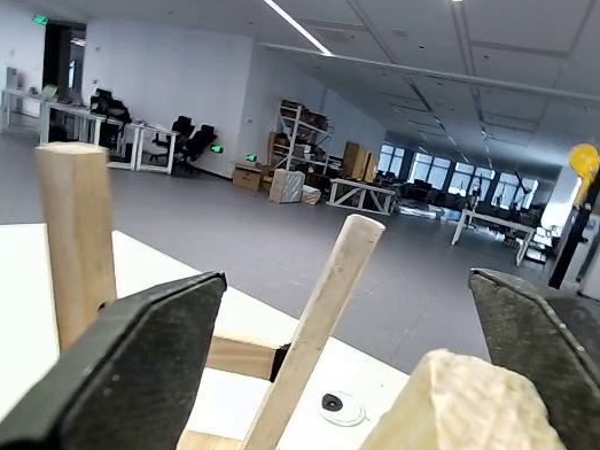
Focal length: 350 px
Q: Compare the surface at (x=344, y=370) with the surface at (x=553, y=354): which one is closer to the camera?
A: surface at (x=553, y=354)
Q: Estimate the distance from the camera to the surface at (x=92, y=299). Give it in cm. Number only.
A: 13.6
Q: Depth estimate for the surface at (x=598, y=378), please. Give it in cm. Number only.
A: 4.9
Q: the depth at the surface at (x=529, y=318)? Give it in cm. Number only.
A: 6.6
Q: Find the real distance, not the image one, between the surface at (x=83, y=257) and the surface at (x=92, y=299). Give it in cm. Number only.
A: 1.6
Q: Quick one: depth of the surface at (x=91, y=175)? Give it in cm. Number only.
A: 13.1
